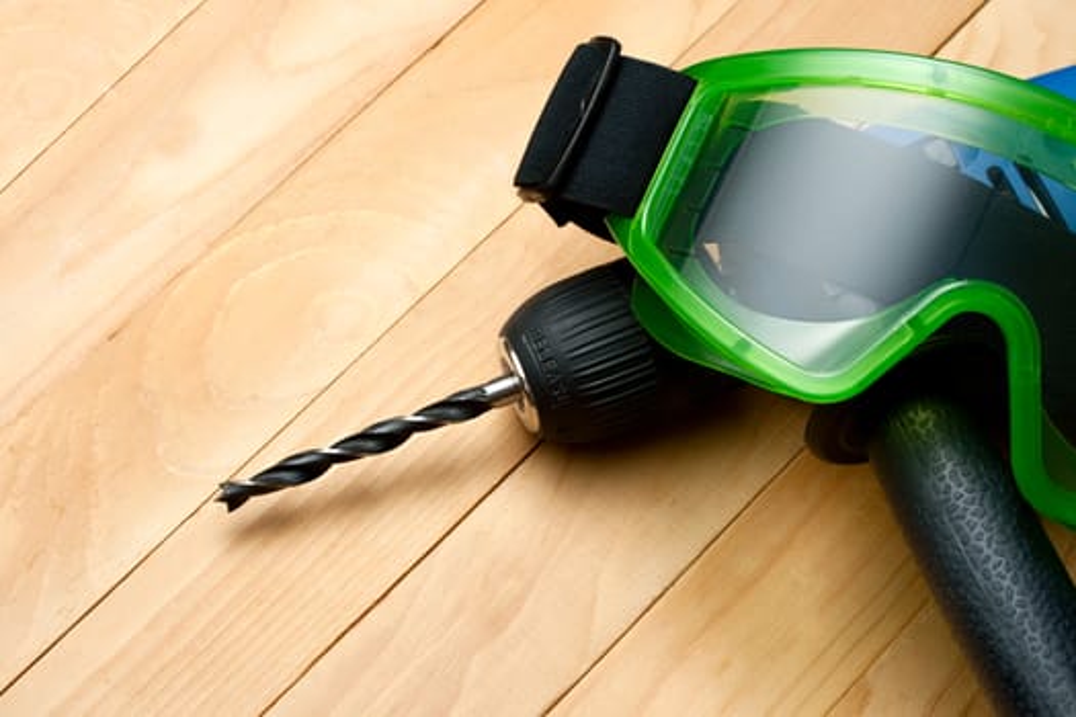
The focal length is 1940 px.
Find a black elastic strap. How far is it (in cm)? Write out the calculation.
Pixel: (601, 136)
Edges: (554, 220), (644, 62)
Span in pixels = √((644 − 554)² + (220 − 62)²) = 182 px
True span ≈ 4.2 cm
Depth = focal length × true span / span in pixels = 1940 × 4.2 / 182 = 44.8 cm
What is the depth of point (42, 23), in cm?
54.2
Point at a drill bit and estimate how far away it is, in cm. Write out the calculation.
Pixel: (371, 439)
Edges: (220, 500), (519, 382)
Span in pixels = √((519 − 220)² + (500 − 382)²) = 321 px
True span ≈ 8.2 cm
Depth = focal length × true span / span in pixels = 1940 × 8.2 / 321 = 49.6 cm
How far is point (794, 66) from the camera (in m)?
0.441
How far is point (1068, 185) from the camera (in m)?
0.431
